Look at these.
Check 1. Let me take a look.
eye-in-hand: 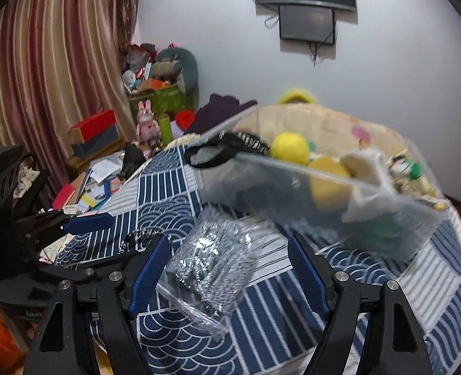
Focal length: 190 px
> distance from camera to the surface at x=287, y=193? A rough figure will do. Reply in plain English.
The depth is 6in.
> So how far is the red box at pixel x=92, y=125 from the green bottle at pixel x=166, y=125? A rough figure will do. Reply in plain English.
It's about 16in.
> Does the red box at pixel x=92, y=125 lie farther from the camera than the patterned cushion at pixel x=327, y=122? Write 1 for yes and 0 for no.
1
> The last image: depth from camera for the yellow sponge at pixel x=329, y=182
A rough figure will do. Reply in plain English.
Close to 5in.
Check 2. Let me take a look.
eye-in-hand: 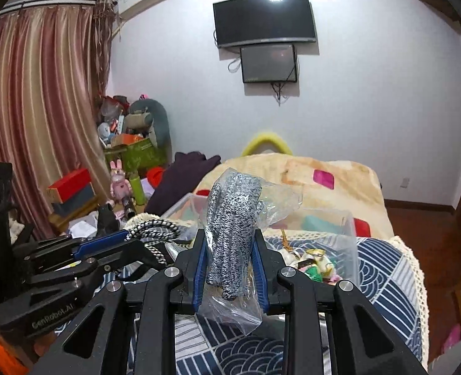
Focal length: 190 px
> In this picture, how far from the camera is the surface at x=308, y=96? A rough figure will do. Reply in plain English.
The depth is 47in.
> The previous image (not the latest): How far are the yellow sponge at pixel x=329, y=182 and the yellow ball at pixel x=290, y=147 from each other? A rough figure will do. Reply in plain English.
They're about 3in apart.
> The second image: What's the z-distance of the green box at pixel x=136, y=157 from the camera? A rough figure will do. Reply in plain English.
Estimated at 56in.
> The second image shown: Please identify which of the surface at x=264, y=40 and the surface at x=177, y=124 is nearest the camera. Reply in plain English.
I'd say the surface at x=264, y=40.
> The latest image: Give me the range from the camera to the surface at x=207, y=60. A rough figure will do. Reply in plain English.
About 51in.
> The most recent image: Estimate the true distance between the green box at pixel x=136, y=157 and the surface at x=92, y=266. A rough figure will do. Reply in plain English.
Looks like 60in.
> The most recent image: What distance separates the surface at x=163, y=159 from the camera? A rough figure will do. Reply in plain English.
Approximately 69in.
